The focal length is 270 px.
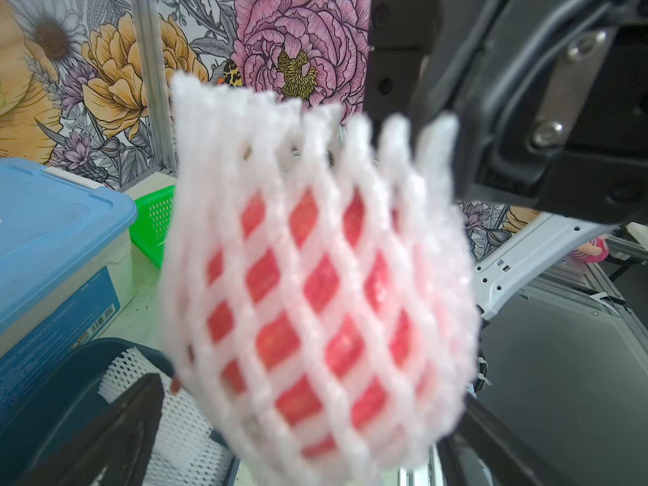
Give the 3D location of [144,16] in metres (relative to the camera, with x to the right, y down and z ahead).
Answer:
(-0.411, -0.485, 0.571)

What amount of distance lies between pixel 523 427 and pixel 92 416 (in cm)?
63.1

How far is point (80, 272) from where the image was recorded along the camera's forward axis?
0.31m

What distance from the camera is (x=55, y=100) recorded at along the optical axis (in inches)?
18.24

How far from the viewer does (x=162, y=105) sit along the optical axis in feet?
2.27

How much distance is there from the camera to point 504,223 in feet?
2.28

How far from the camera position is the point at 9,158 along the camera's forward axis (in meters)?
0.36

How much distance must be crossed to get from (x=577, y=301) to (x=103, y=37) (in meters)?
1.23

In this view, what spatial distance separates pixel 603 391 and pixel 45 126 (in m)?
1.14

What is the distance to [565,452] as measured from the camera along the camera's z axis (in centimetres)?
46.3

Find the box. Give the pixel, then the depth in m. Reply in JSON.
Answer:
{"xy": [1, 236], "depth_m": 0.275}

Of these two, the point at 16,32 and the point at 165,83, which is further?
the point at 165,83

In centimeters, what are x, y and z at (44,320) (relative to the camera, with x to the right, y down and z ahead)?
(-32.2, 8.4, 28.5)

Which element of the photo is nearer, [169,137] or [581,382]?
[581,382]

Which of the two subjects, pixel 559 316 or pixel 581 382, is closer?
pixel 581 382

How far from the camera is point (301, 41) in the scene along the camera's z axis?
55.7cm

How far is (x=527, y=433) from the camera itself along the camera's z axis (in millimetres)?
468

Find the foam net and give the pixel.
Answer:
[220, 139]

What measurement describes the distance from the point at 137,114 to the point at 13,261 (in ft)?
1.78

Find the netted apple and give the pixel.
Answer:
(316, 294)
